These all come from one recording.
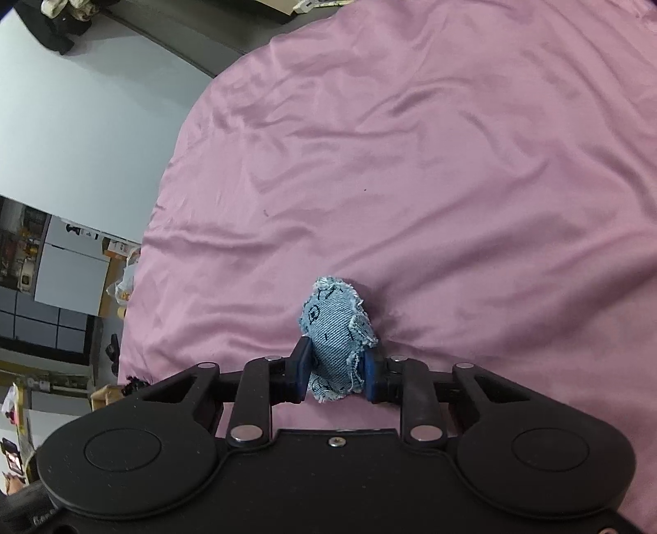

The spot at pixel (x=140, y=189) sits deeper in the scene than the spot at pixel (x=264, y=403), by 1093 mm.
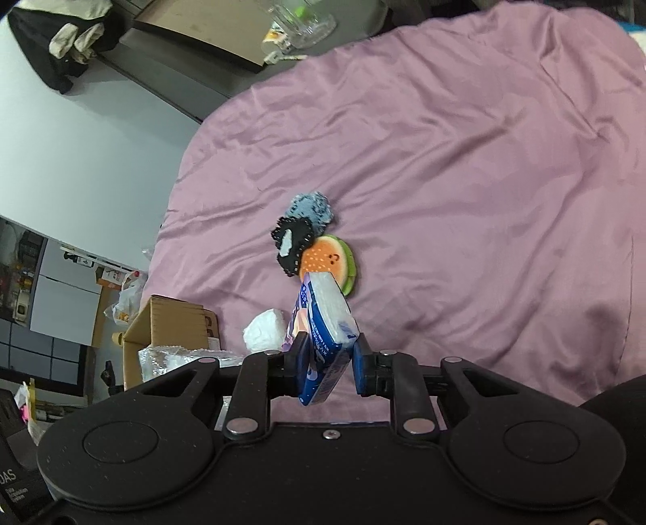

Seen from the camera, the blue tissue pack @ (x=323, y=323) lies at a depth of 125 mm.
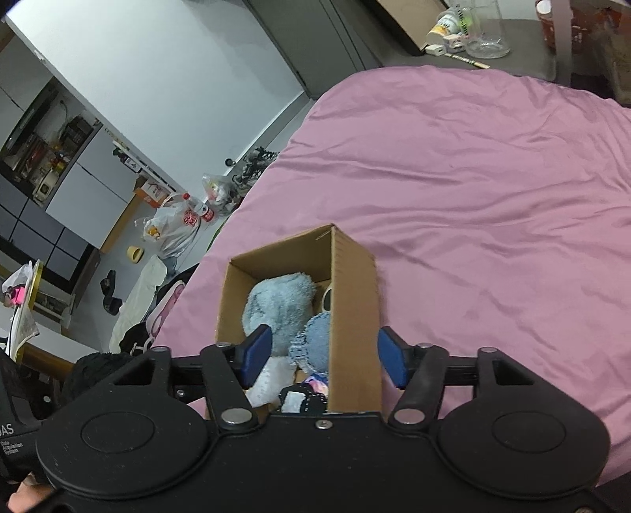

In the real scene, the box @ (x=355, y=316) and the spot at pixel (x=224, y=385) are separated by 195 mm, point to point.
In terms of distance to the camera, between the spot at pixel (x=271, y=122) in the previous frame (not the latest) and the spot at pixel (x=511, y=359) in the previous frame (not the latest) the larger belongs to the spot at pixel (x=271, y=122) in the previous frame (not the latest).
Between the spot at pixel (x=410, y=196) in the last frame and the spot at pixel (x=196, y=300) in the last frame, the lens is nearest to the spot at pixel (x=410, y=196) in the last frame.
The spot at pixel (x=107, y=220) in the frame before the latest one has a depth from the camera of 1178 mm.
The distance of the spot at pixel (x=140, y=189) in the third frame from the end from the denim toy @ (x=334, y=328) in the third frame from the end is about 1424 mm.
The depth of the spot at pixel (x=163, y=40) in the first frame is 957 mm.
